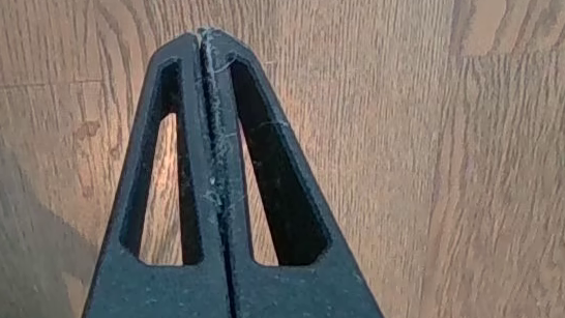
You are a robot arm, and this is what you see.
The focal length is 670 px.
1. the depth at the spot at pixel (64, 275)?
54.1 cm
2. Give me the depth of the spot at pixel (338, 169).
52.6 cm
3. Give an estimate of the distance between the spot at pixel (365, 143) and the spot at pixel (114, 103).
18.9 cm
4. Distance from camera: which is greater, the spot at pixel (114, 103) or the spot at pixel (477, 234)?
the spot at pixel (477, 234)
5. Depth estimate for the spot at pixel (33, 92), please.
45.9 cm
